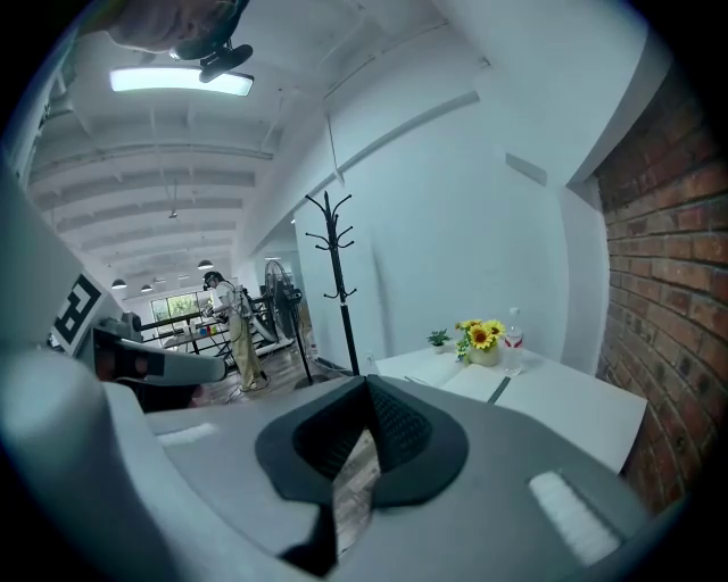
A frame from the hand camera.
Query: For the log: distance between the point at <306, 262> and the point at <213, 248>?
A) 434 cm
B) 4422 cm
C) 941 cm
D) 2040 cm
Result: A) 434 cm
Query: How far does the camera sit from the point at <329, 262>?
A) 519 cm
B) 175 cm
C) 301 cm
D) 102 cm
Result: B) 175 cm
Query: Compute the depth of the point at <336, 251> in camera coordinates.
A) 691 cm
B) 204 cm
C) 111 cm
D) 375 cm
Result: C) 111 cm
Query: What's the depth to the point at <458, 391>?
A) 45 cm
B) 25 cm
Result: A) 45 cm
Query: From where this photo was taken, how far away is the point at <213, 248>?
A) 407 cm
B) 188 cm
Result: A) 407 cm
Query: What's the camera depth reading for the point at <254, 225>?
A) 537 cm
B) 189 cm
C) 112 cm
D) 319 cm
Result: D) 319 cm
